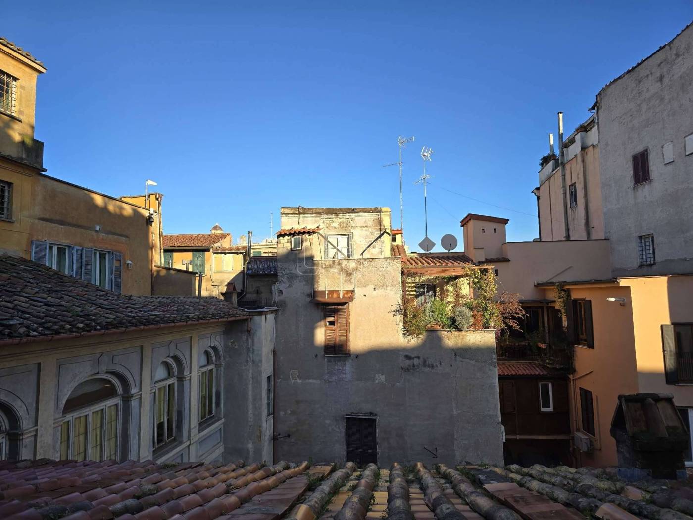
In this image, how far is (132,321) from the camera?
21.7 ft

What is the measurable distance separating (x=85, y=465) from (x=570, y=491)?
6525 mm

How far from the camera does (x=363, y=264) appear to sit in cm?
1397

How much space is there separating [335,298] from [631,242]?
1397 cm

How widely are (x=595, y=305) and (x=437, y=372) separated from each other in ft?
22.0

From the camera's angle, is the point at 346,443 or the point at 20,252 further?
the point at 346,443

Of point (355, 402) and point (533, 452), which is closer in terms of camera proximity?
point (355, 402)

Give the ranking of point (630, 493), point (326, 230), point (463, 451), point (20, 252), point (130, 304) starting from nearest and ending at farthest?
point (630, 493) → point (130, 304) → point (20, 252) → point (463, 451) → point (326, 230)

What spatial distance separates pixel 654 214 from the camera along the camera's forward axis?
653 inches

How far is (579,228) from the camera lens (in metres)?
21.3

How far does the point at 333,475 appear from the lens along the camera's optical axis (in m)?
5.78

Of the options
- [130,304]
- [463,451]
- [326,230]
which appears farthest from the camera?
[326,230]

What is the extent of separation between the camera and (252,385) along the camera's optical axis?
1225 cm

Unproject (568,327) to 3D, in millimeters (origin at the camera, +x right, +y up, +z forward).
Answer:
(9150, -2791, 16062)

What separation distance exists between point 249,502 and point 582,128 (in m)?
23.9

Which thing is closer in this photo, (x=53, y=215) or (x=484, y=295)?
(x=53, y=215)

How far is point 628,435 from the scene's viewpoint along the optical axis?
19.3 feet

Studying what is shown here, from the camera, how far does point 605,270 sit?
18625 mm

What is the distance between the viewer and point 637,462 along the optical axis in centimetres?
578

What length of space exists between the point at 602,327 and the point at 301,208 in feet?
40.5

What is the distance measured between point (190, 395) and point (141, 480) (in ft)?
19.0

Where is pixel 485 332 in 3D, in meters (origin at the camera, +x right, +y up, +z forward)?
(4.61, -2.41, 12.92)

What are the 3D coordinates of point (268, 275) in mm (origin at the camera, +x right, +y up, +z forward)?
(-3831, -766, 19109)
